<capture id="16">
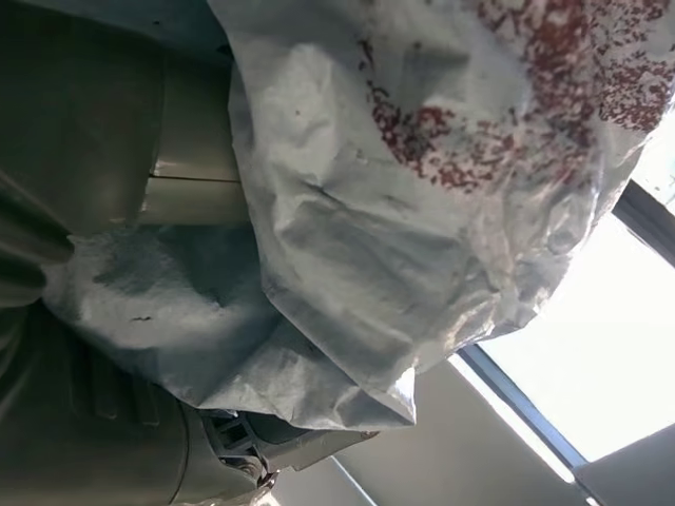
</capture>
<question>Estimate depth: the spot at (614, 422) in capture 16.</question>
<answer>Approximately 250 cm.</answer>
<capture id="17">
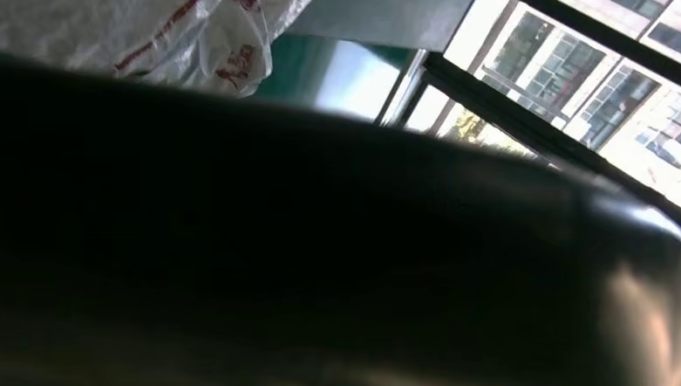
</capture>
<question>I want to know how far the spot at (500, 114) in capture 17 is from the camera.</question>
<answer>Approximately 244 cm.</answer>
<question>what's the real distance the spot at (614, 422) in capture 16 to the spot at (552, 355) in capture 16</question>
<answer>Approximately 49 cm.</answer>
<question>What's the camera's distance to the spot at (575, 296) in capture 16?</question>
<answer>Approximately 250 cm.</answer>
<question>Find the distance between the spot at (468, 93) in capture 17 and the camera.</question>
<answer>Approximately 249 cm.</answer>
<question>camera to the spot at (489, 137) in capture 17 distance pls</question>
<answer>Approximately 251 cm.</answer>
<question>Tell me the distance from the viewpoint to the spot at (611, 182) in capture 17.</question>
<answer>Approximately 226 cm.</answer>
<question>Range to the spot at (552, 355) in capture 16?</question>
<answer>Approximately 261 cm.</answer>
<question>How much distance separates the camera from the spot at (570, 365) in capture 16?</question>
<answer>Approximately 257 cm.</answer>
